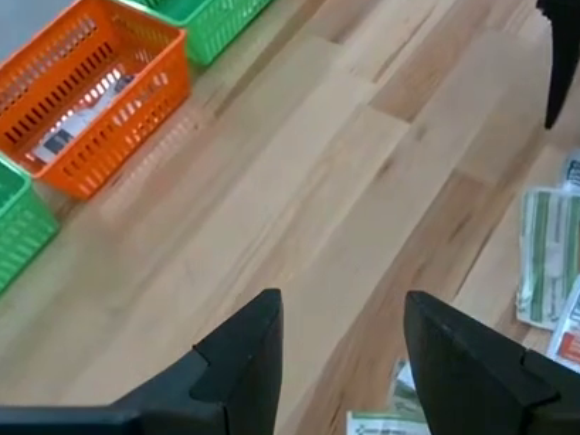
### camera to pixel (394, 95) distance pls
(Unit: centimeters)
35.4 cm.

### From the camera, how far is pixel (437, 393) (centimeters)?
8.3 cm.

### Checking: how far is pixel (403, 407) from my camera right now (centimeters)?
24.6 cm.

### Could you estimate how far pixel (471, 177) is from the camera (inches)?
12.2 in.

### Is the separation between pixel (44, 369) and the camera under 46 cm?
Yes.

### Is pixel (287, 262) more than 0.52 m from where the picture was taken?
No.

